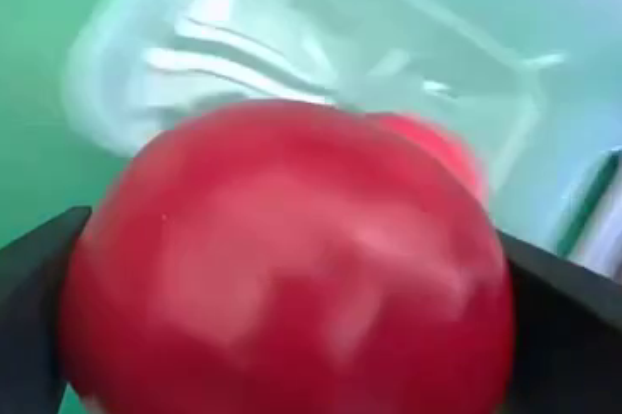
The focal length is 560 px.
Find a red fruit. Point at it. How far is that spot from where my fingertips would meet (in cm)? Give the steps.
Where the fingertips would meet: pixel (284, 235), depth ~ 10.9 cm
Red fruit: pixel (287, 315), depth ~ 6.6 cm
Ahead = object depth - fingertip depth = 6.6 - 10.9 = -4.3 cm
Right of the fingertips ~ -0.4 cm
Down from the fingertips ~ 0.2 cm
Straight-line distance = sqrt(ahead**2 + right**2 + down**2) = sqrt((-4.3)**2 + (-0.4)**2 + 0.2**2) = 4.3 cm
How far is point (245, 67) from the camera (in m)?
0.263
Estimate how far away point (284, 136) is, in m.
0.078
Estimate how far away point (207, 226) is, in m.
0.070
